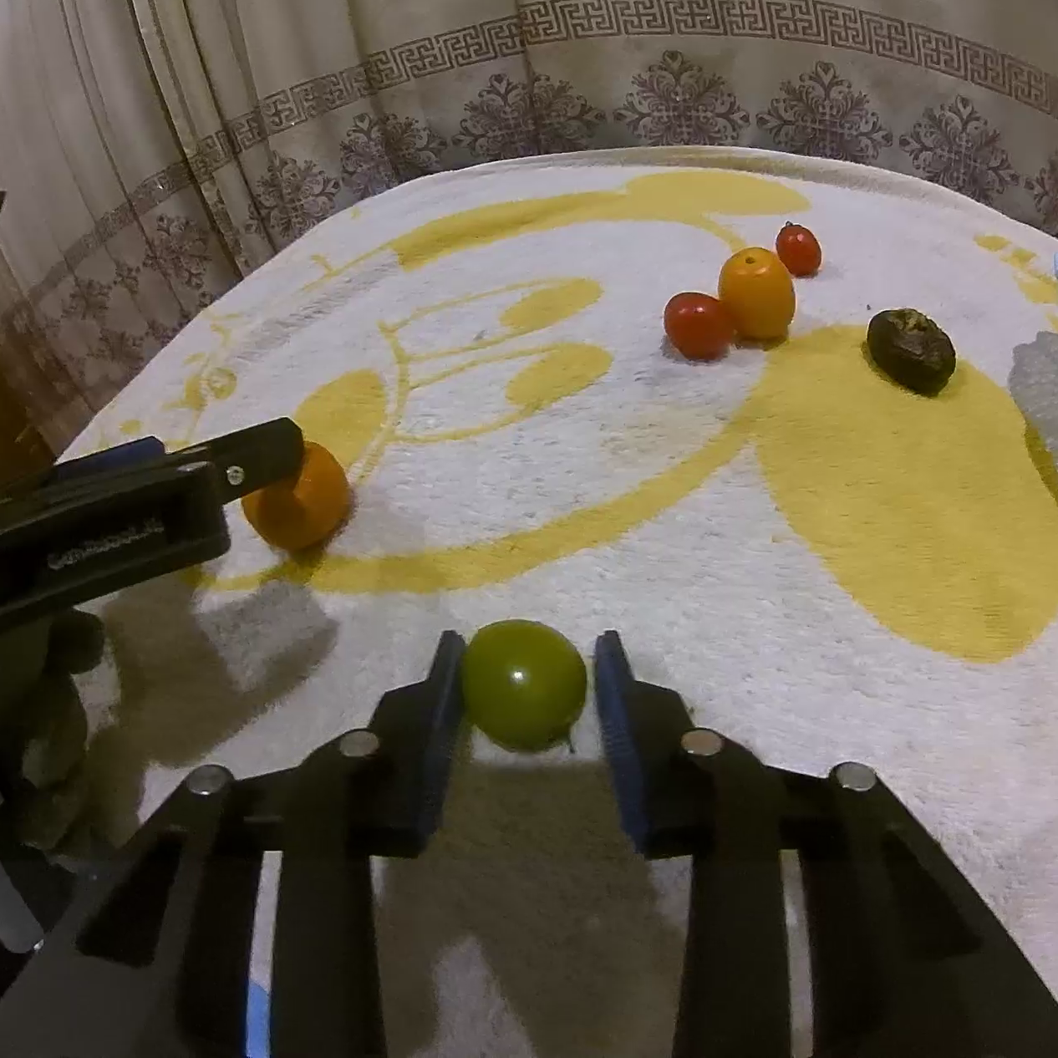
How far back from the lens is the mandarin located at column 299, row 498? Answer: approximately 15.9 cm
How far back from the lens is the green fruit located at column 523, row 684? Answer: approximately 10.6 cm
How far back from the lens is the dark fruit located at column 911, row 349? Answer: approximately 15.2 cm
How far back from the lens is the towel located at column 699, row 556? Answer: approximately 14.0 cm
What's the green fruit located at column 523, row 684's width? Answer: approximately 2.8 cm
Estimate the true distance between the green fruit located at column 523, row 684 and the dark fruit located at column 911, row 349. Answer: approximately 18.8 cm
